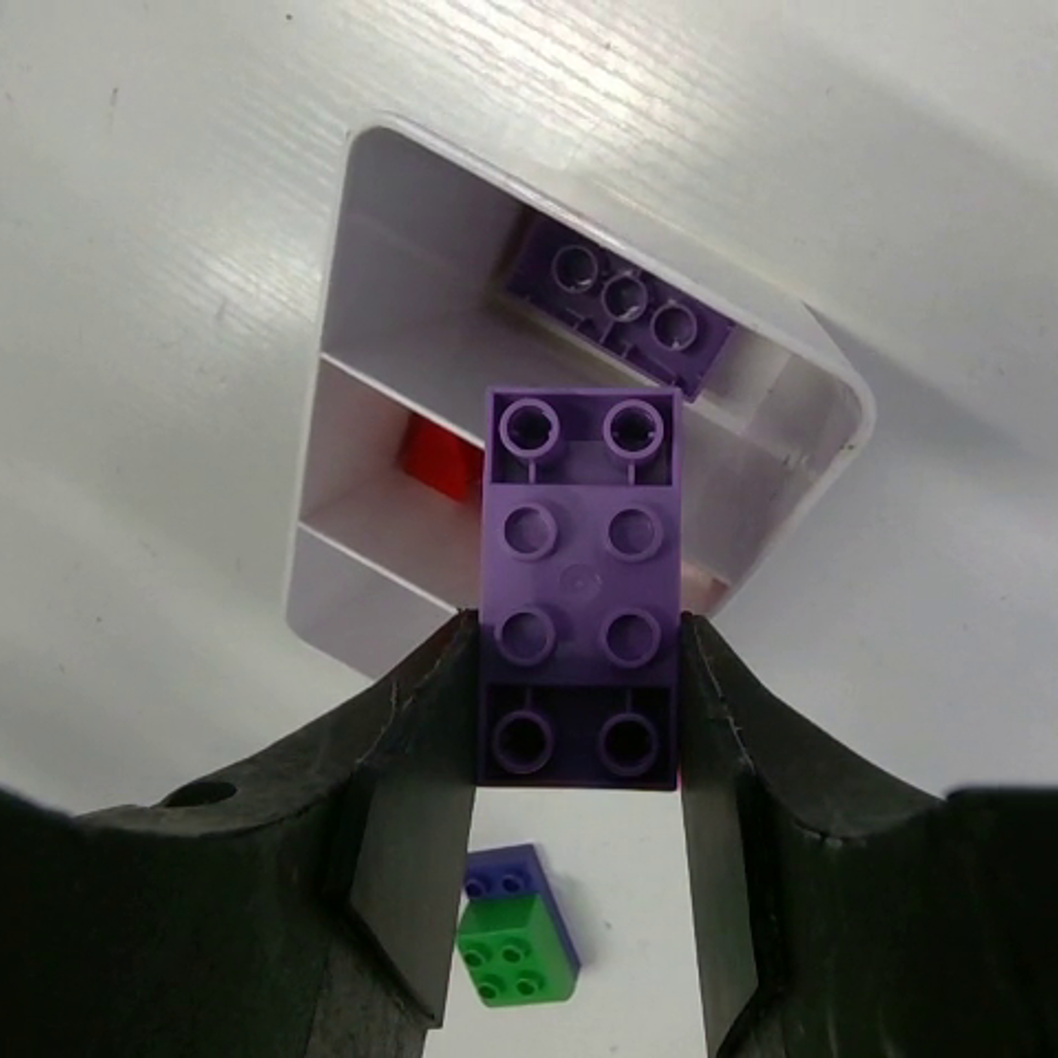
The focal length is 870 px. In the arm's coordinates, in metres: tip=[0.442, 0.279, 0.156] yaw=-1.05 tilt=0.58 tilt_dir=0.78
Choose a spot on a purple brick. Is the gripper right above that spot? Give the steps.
Purple brick: at (644, 320)
Going straight down, the gripper lands at: (579, 631)
Offset right in the picture ≈ -0.006 m, after correcting for the viewing angle (in raw pixels, the point is right of the landing spot)
Offset up in the picture ≈ 0.042 m
Picture right, in the arm's axes = (cos(yaw), sin(yaw)) = (cos(-1.05), sin(-1.05)) = (0.498, -0.867)
Picture up, in the arm's axes = (-sin(yaw), cos(yaw)) = (0.867, 0.498)
Move = offset right × picture right + offset up × picture up = -0.006 × (0.498, -0.867) + 0.042 × (0.867, 0.498) = (0.033, 0.026) m
New position = tip + move = (0.442, 0.279) + (0.033, 0.026) = (0.475, 0.305) m
Distance to move = √(0.033² + 0.026²) = 0.042 m
Lined up (within 0.02 m)? 0.042 ≥ 0.02, so no
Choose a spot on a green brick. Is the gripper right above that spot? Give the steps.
Green brick: at (508, 937)
Going straight down, the gripper lands at: (579, 631)
Offset right in the picture ≈ -0.057 m
Offset up in the picture ≈ -0.185 m
Picture right, in the arm's axes = (cos(yaw), sin(yaw)) = (cos(-1.05), sin(-1.05)) = (0.498, -0.867)
Picture up, in the arm's axes = (-sin(yaw), cos(yaw)) = (0.867, 0.498)
Move = offset right × picture right + offset up × picture up = -0.057 × (0.498, -0.867) + (-0.185) × (0.867, 0.498) = (-0.189, -0.043) m
New position = tip + move = (0.442, 0.279) + (-0.189, -0.043) = (0.253, 0.236) m
Distance to move = √((-0.189)² + (-0.043)²) = 0.194 m
Lined up (within 0.02 m)? 0.194 ≥ 0.02, so no
